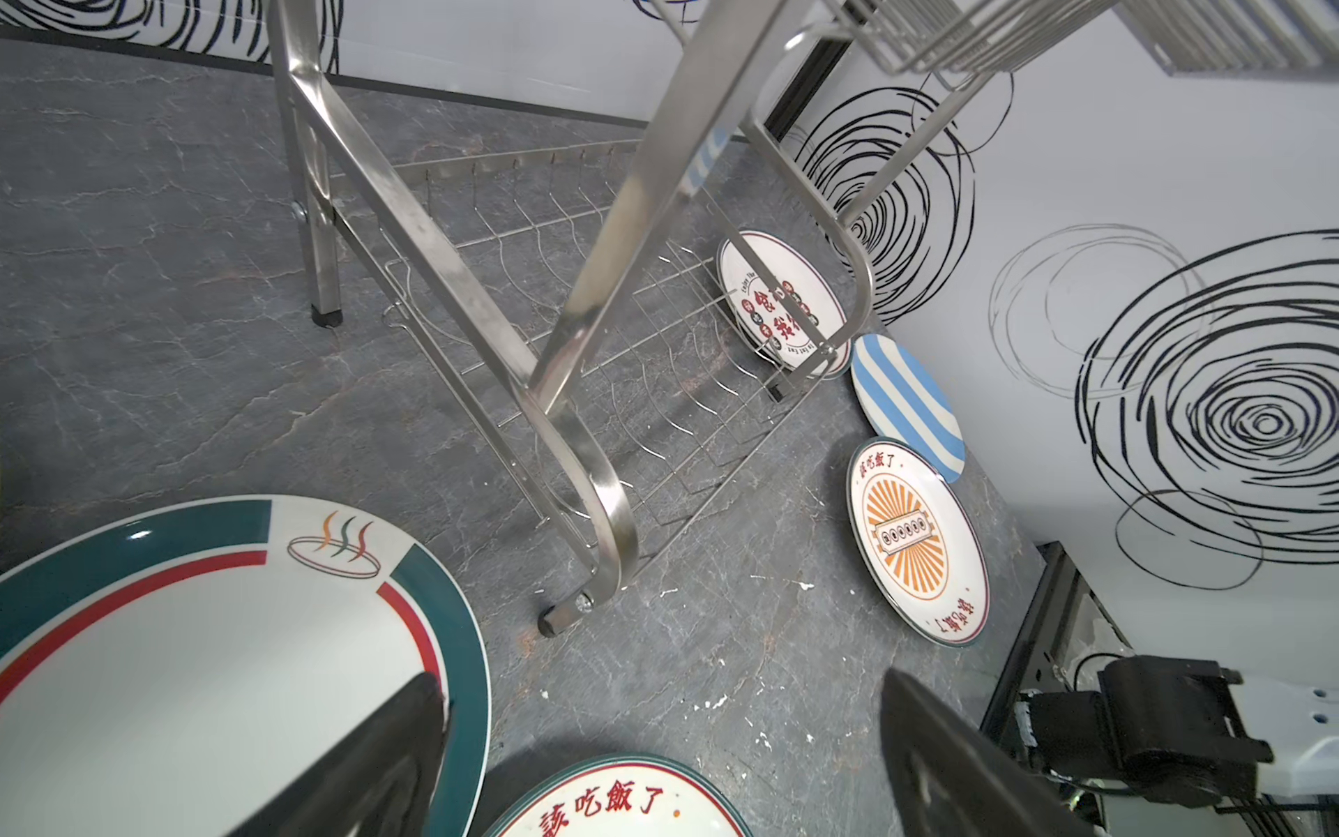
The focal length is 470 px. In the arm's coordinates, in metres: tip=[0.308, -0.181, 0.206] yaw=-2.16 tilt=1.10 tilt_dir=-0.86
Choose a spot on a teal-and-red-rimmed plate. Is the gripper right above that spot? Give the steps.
Teal-and-red-rimmed plate: at (180, 652)
Where the gripper would land: (485, 726)
Offset right in the image ≈ -0.127 m
Offset up in the image ≈ 0.026 m
Image right, in the arm's axes = (cos(yaw), sin(yaw)) = (cos(-2.16), sin(-2.16)) = (-0.556, -0.831)
Image up, in the arm's axes = (-sin(yaw), cos(yaw)) = (0.831, -0.556)
Move = offset right × image right + offset up × image up = -0.127 × (-0.556, -0.831) + 0.026 × (0.831, -0.556) = (0.092, 0.091) m
Goal = tip + move = (0.308, -0.181) + (0.092, 0.091) = (0.400, -0.090) m
Distance to move = √(0.092² + 0.091²) = 0.129 m
Lined up (within 0.02 m)? 0.129 ≥ 0.02, so no
